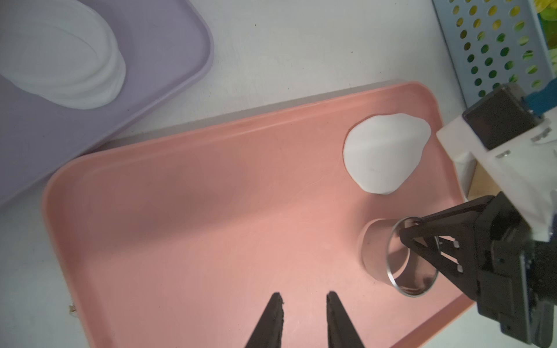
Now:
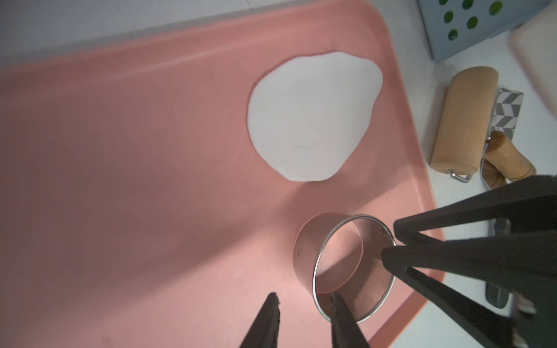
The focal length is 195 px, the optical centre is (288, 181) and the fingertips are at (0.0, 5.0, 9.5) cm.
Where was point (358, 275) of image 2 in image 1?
[410, 263]
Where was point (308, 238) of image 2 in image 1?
[375, 233]
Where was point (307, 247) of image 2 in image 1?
[375, 238]
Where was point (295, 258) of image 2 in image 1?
[364, 246]
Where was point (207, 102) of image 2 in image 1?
[322, 138]
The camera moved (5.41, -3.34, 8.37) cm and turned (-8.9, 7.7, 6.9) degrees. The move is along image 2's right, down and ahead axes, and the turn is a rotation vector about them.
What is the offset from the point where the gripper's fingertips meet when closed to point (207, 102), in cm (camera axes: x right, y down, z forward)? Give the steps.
Match in image 1: (322, 138)
Lens distortion: small
With the camera's turn undone = (322, 138) rotated by (8.9, -7.7, -6.9) degrees = (289, 103)
Parallax in x = 289 - 207 = 82 px
Pixels from centre = 289 - 288 = 1 px
Depth = (focal length * move right - pixels from centre * move ahead) / parallax = (195 * 5.41 - 1 * 8.37) / 82 = (1054.95 - 8.37) / 82 = 1046.58 / 82 = 12.8 cm
Right of the camera: about -5.3 cm
Down from the camera: about -4.8 cm
From the fingertips = (right, down, depth) - fingertips = (-5.3, -4.8, 12.8) - (0.0, 5.0, 9.5) = (-5.3, -9.8, 3.3) cm
Between the fingers? no
